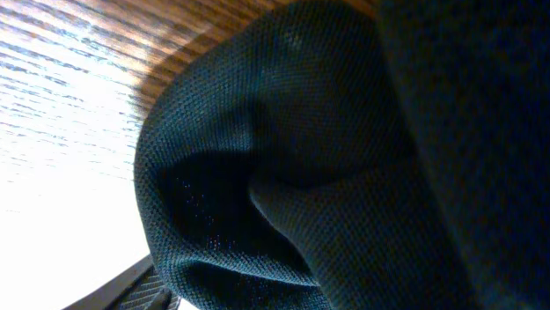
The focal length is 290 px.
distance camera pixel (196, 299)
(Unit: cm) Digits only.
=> 7.6
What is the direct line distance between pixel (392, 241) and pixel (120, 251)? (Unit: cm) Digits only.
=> 10.1
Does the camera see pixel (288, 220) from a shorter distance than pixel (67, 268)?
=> Yes
